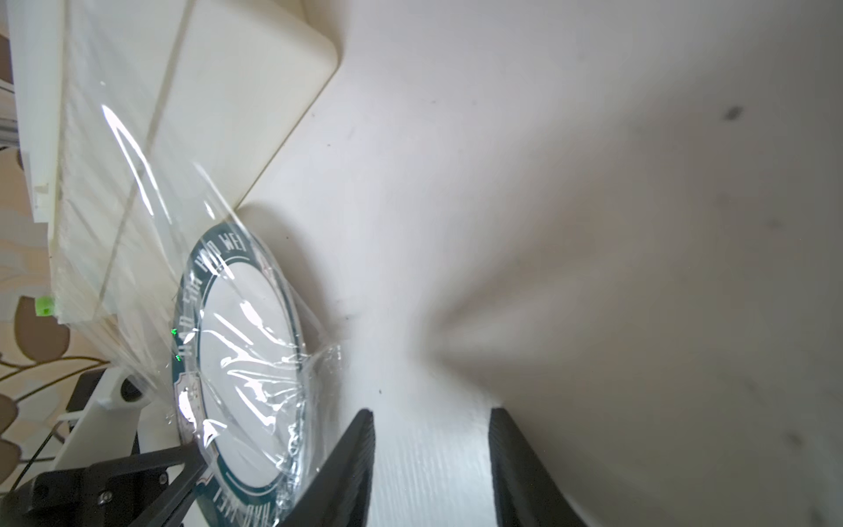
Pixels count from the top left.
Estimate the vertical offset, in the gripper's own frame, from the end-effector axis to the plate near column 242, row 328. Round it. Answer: down 0.03 meters
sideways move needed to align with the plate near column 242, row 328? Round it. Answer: left 0.12 meters
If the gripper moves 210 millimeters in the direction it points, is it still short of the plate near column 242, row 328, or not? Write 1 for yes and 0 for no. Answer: 0
